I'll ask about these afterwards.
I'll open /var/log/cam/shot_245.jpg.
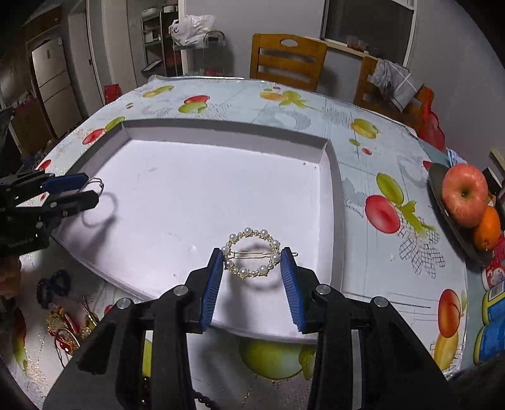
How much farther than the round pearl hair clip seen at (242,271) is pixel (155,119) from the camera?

Something like 9.1 cm.

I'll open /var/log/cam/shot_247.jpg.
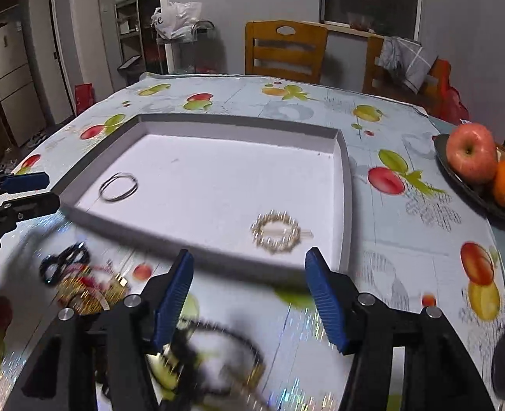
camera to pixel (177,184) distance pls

Approximately 25.2 cm.

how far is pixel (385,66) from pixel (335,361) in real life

Somewhere around 108.9 cm.

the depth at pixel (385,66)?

Looks like 78.7 cm.

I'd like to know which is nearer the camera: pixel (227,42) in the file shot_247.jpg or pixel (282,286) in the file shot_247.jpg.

Going with pixel (282,286) in the file shot_247.jpg.

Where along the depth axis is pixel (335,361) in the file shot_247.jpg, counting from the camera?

12.9 cm or so.

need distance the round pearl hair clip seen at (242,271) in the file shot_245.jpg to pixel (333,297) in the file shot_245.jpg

approx 6.9 cm

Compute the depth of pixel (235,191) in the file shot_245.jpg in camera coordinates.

Maybe 18.7 cm.

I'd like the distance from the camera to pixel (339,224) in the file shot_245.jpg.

13.4 cm or so.

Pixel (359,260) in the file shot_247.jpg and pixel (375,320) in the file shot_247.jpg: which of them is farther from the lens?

Pixel (359,260) in the file shot_247.jpg, it's more distant.

